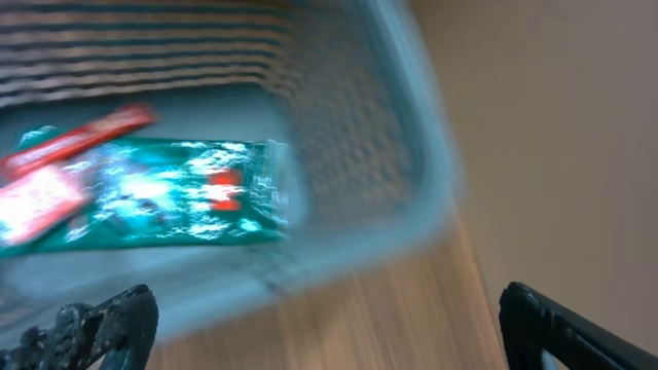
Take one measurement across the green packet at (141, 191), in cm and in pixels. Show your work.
True size ≈ 13.6 cm
Edges: (139, 138), (145, 246)
Apparent size = √((145 − 139)² + (246 − 138)²) = 108 px
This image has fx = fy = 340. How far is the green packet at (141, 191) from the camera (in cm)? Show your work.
Depth = focal length × true size / apparent size = 340 × 13.6 / 108 = 42.8 cm
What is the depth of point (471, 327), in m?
0.591
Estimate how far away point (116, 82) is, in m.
0.396
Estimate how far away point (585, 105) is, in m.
0.417
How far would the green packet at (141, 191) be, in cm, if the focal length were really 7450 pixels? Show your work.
Depth = focal length × true size / apparent size = 7450 × 13.6 / 108 = 938.1 cm
